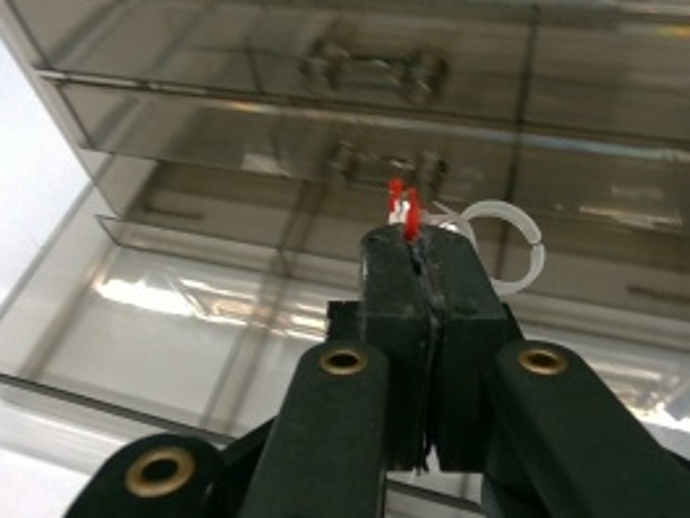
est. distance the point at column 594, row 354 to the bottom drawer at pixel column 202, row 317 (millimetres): 129
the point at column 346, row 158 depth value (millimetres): 164
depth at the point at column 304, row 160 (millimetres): 172
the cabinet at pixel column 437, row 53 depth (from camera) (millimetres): 132
